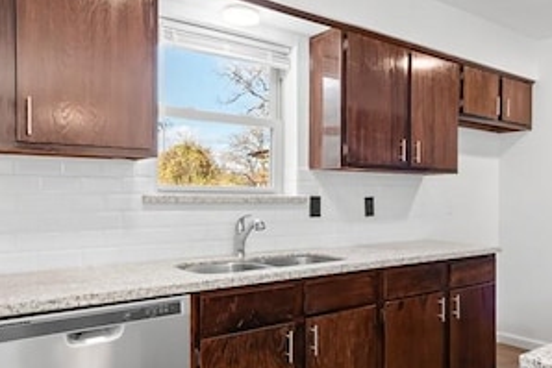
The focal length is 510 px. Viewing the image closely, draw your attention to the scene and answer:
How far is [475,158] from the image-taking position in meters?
3.97

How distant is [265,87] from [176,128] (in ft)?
1.95

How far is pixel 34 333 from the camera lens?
5.65 ft

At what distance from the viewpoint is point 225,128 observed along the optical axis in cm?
294

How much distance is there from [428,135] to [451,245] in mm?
731

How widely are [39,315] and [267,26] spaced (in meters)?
1.85

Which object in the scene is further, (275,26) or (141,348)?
(275,26)

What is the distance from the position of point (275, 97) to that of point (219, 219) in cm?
83

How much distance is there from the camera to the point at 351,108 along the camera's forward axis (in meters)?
2.84

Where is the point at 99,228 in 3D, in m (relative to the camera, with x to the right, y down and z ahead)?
(-0.74, 0.20, 2.44)

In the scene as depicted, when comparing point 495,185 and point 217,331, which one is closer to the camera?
point 217,331

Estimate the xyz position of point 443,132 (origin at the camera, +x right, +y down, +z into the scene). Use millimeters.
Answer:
(1116, -343, 3245)

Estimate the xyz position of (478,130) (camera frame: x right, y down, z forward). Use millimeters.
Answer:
(1666, -441, 3964)

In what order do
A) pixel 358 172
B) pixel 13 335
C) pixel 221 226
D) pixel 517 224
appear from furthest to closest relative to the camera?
pixel 517 224 → pixel 358 172 → pixel 221 226 → pixel 13 335

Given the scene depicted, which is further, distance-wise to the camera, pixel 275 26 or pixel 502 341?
pixel 502 341

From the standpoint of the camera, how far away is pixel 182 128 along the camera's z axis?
9.22ft

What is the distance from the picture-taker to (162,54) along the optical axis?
274 cm

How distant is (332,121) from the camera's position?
9.45 ft

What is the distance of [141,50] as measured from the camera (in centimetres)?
227

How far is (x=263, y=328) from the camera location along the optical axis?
215cm

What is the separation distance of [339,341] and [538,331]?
7.65 feet

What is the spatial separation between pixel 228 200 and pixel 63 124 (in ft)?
2.92

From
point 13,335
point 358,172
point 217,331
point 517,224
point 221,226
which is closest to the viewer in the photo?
point 13,335
